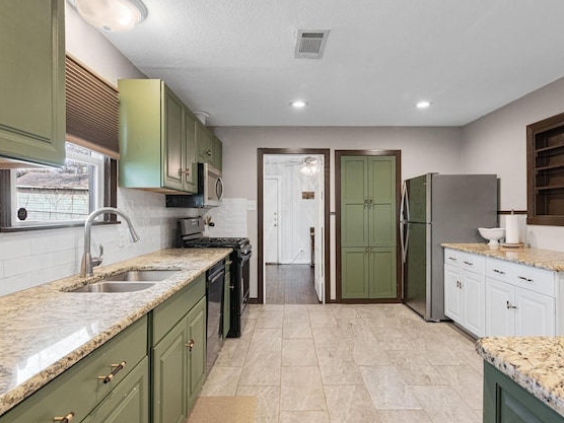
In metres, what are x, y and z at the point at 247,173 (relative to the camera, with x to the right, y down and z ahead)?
(-0.47, -0.51, 4.68)

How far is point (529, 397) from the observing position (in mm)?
722

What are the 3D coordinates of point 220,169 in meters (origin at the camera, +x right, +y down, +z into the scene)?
(-0.80, -0.54, 4.53)

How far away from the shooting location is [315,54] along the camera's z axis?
2.50 m

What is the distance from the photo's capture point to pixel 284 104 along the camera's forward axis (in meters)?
3.74

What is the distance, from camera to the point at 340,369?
2.72 metres

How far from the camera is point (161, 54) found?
254 cm

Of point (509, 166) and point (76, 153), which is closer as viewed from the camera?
point (76, 153)

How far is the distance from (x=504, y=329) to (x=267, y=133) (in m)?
3.43

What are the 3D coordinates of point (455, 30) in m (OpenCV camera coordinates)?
(1.11, -1.15, 2.19)

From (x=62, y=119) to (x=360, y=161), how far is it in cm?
385

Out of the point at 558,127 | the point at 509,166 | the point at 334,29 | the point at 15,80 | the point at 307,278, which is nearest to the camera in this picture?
the point at 15,80

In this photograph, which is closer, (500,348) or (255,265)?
(500,348)

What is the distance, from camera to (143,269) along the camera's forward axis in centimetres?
227

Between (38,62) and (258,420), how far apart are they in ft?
6.89

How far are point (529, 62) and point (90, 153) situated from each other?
330 centimetres

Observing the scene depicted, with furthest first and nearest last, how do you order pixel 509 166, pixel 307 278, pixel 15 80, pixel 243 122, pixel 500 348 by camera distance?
pixel 307 278 > pixel 243 122 > pixel 509 166 > pixel 15 80 > pixel 500 348

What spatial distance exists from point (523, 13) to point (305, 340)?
3012 mm

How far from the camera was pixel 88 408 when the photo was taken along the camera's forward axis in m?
0.99

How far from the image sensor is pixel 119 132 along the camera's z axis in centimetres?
242

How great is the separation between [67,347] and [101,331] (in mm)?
134

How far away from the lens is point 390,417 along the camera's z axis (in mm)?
2090

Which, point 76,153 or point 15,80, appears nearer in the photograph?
point 15,80
